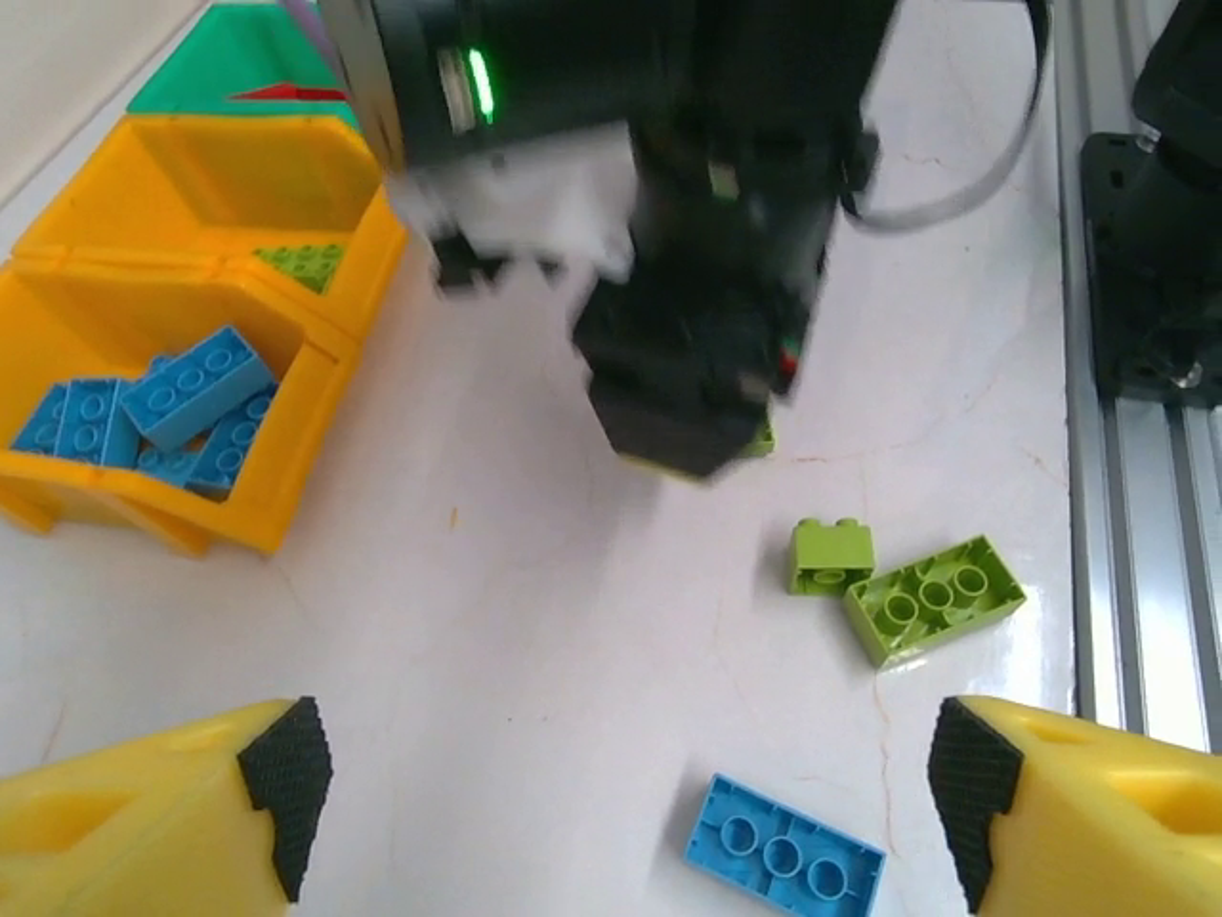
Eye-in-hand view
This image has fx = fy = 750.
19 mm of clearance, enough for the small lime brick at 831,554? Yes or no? No
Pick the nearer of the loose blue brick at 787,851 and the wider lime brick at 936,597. Looks like the loose blue brick.
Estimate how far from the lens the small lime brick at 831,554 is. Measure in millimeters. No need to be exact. The depth is 307 mm.
